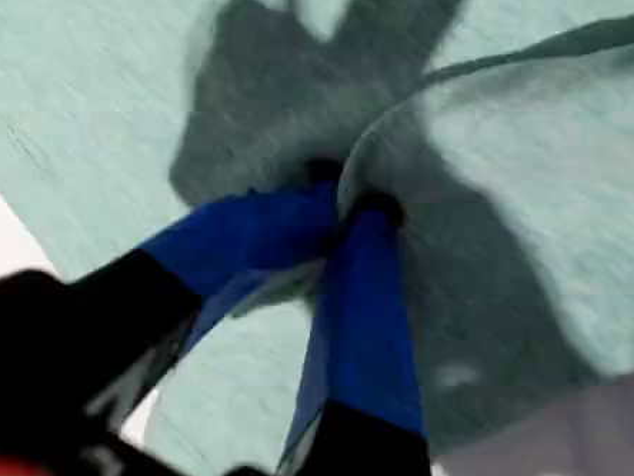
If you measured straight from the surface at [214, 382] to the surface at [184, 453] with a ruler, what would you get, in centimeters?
Around 3.8 centimeters.

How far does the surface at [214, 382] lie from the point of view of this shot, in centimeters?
Around 19.9 centimeters.

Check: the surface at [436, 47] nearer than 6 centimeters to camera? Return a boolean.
False

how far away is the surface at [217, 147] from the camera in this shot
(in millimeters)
Around 166 millimeters.

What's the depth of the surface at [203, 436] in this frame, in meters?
Around 0.214 meters.

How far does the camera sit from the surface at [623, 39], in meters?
Around 0.116 meters.

